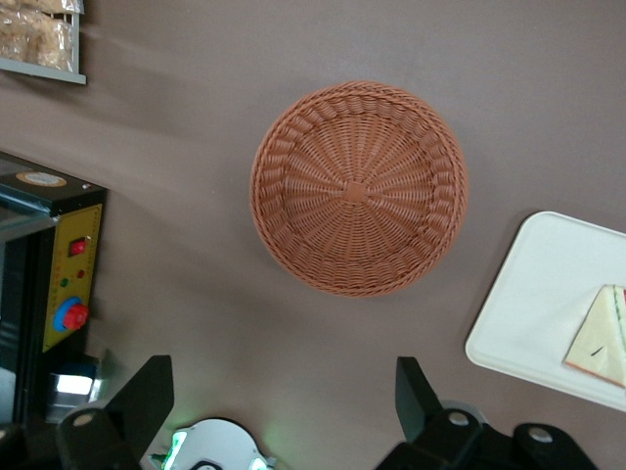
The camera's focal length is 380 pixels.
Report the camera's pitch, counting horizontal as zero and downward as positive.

73 degrees

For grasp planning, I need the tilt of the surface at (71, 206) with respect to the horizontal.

88 degrees

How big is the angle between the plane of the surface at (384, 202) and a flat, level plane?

2 degrees

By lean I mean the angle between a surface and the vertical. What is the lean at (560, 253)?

89 degrees

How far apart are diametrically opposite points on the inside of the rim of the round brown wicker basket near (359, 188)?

276 millimetres

